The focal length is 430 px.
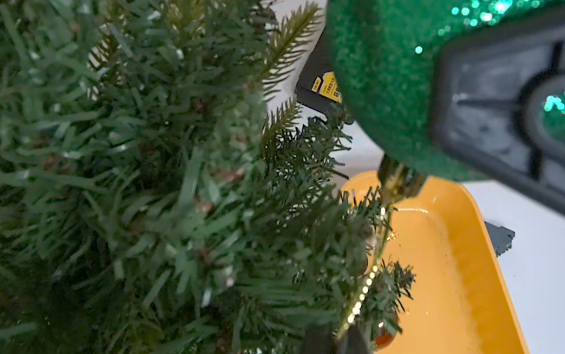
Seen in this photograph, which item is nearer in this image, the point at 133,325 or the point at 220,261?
the point at 220,261

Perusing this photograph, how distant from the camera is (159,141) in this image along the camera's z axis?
12.5 cm

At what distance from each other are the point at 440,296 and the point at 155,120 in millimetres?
425

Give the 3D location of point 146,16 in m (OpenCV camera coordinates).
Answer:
(-0.038, -0.043, 0.122)

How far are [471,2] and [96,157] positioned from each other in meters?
0.103

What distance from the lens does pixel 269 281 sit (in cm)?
15.2

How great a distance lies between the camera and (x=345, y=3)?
0.243 ft

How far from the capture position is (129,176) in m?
0.113

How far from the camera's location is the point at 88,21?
91mm

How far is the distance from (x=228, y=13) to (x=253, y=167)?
5.1 centimetres

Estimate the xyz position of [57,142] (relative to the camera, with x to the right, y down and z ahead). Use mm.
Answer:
(-52, -9, 109)

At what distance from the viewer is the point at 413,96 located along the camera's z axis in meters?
0.067

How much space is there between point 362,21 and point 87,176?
0.275 ft

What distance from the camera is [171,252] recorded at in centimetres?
9.8

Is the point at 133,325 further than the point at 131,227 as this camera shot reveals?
Yes

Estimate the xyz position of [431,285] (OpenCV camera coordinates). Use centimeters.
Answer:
(16.3, 10.7, 47.5)

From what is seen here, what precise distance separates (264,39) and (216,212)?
0.059m

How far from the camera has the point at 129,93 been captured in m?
0.124

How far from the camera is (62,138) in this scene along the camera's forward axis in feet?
0.355

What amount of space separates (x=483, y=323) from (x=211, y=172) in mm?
435
